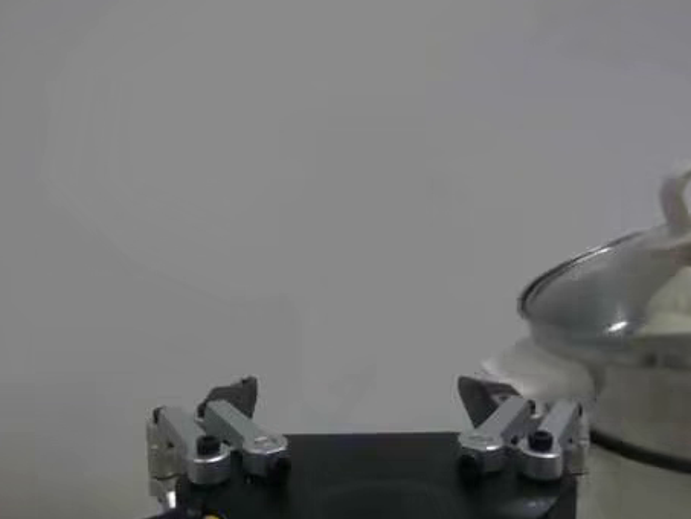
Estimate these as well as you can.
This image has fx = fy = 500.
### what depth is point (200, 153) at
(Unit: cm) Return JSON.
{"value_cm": 59.4}

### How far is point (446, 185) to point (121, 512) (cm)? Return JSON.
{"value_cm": 58.3}

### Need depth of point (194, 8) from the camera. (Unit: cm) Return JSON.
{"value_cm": 58.0}

